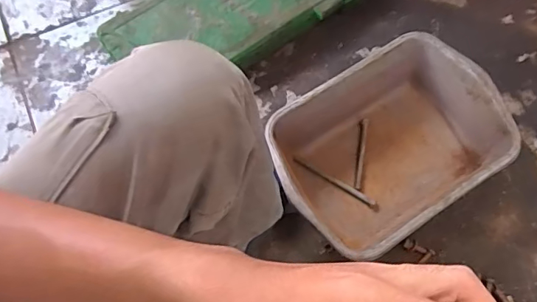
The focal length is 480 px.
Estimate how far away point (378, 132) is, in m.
0.71
